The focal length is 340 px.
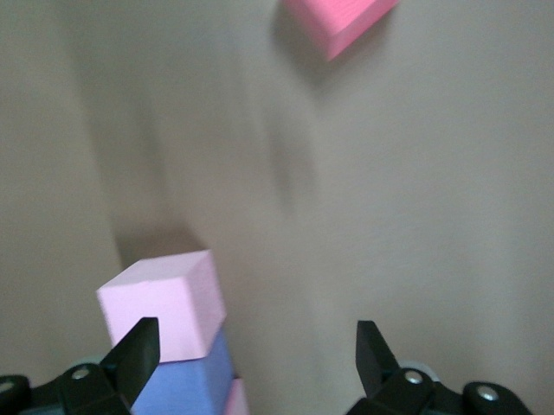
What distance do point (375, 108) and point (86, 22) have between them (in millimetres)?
223

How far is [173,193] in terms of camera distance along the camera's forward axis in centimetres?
26.7

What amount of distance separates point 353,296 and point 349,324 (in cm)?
2.5

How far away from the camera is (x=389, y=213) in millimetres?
259

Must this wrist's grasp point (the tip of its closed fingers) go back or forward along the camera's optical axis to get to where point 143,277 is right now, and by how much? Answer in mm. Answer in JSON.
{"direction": "forward", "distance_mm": 67}

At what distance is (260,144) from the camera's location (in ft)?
0.839

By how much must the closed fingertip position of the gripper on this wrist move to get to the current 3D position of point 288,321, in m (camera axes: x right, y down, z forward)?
(0.018, 0.030, 0.116)

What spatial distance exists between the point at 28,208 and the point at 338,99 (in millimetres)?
265

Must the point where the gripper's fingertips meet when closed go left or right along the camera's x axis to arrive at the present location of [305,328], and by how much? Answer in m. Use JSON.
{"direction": "right", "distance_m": 0.032}

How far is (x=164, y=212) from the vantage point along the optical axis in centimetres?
27.0

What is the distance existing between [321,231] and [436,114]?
12.1 cm

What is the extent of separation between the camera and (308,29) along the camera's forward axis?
0.781 ft

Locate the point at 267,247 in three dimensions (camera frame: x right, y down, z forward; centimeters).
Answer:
(-0.9, 2.9, 27.0)

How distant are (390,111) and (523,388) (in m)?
0.255

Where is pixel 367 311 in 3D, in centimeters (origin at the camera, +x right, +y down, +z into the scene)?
(7.2, 8.2, 27.4)

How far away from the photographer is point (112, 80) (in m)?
0.254

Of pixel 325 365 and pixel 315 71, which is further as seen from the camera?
pixel 325 365

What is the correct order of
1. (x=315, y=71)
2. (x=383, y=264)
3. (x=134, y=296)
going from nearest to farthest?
(x=134, y=296), (x=315, y=71), (x=383, y=264)

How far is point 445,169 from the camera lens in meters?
0.251

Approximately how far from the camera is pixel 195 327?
0.730ft

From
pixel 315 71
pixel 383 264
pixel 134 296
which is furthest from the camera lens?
pixel 383 264

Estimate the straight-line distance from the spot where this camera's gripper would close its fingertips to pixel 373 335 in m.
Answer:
0.058

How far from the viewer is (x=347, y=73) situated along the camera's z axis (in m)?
0.243

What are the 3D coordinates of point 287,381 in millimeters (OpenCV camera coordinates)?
(7, 149, 291)

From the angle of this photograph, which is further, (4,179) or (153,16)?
(4,179)

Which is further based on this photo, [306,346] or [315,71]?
[306,346]

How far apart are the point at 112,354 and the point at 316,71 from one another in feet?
0.709
